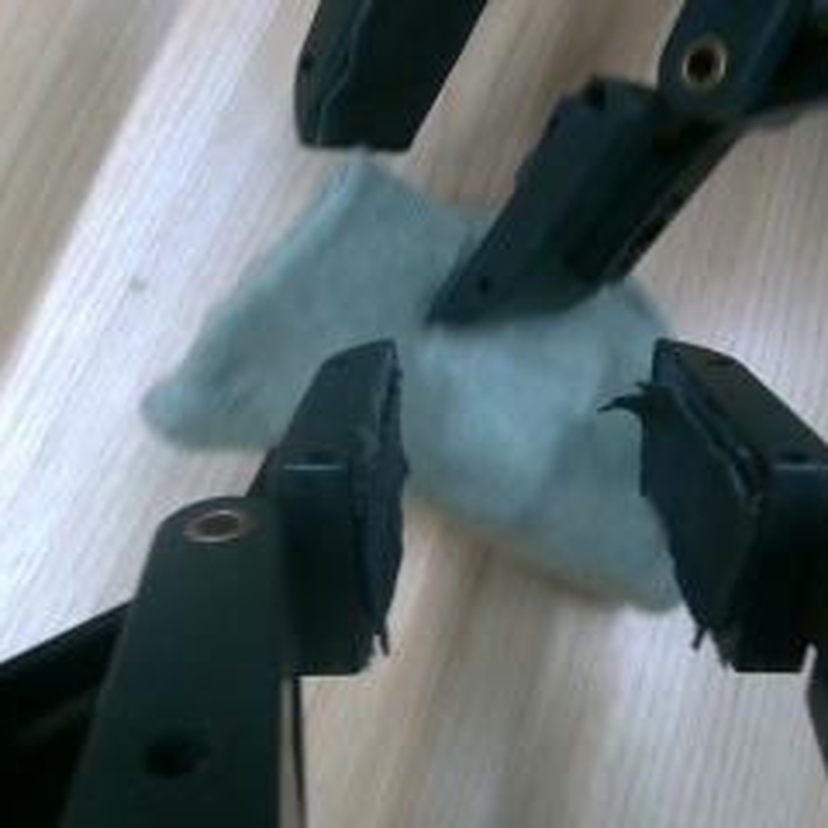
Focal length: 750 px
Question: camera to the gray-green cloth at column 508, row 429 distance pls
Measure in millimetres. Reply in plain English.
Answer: Looks like 119 mm.

